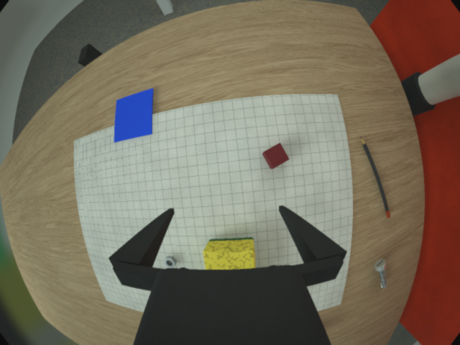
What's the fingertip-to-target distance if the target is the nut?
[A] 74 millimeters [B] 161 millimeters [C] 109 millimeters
B
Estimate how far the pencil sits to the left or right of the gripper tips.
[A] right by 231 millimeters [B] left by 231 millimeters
A
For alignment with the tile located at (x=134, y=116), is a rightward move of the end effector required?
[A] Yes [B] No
B
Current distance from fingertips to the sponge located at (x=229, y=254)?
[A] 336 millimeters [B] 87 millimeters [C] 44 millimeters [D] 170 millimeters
B
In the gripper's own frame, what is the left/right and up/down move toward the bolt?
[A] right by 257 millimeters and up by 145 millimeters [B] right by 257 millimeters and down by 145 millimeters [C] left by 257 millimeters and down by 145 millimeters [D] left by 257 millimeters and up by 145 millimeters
B
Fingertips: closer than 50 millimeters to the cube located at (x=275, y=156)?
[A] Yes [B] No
B
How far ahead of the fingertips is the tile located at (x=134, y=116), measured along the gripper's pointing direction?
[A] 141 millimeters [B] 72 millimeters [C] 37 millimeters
A
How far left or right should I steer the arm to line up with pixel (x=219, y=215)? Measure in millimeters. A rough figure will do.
Left by 9 millimeters
